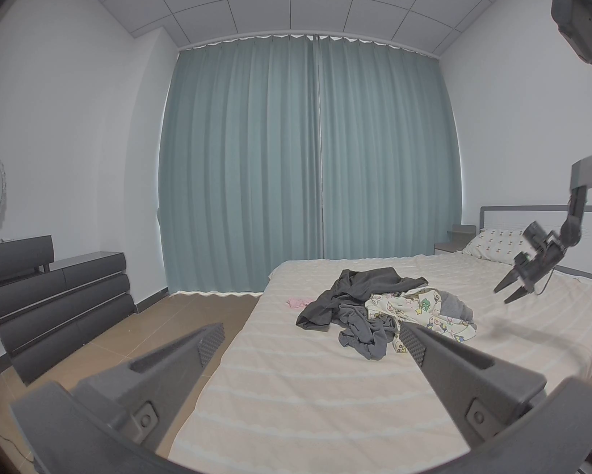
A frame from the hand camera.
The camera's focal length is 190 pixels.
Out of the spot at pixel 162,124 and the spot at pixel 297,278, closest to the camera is the spot at pixel 297,278.
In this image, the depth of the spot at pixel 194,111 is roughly 5.3 feet.
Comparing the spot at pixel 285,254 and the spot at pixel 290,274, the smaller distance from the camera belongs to the spot at pixel 290,274.
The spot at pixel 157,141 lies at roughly 5.2 feet from the camera.
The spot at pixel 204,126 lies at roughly 5.4 feet from the camera.
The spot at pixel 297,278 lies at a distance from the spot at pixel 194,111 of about 6.5 feet.
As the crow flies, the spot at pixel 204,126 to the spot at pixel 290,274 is 5.6 feet.
